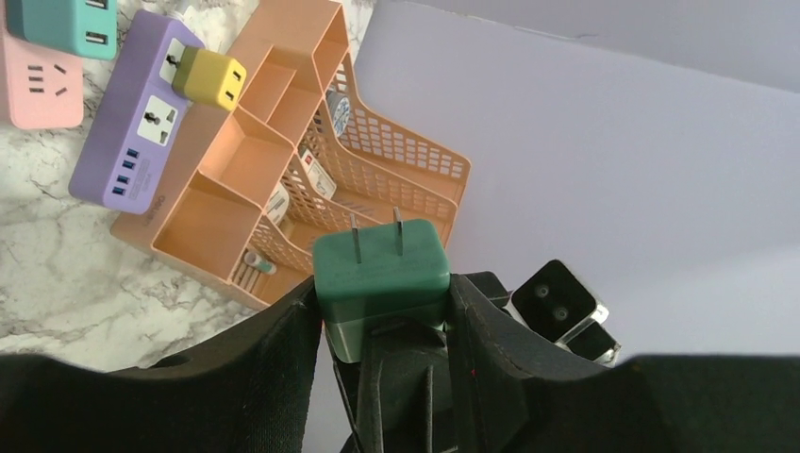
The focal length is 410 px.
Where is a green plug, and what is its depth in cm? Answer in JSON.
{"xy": [380, 269], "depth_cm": 12.1}
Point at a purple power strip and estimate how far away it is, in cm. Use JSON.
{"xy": [132, 123], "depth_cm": 30.8}
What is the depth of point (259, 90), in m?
0.440
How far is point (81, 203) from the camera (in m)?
0.322
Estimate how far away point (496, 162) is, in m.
0.780
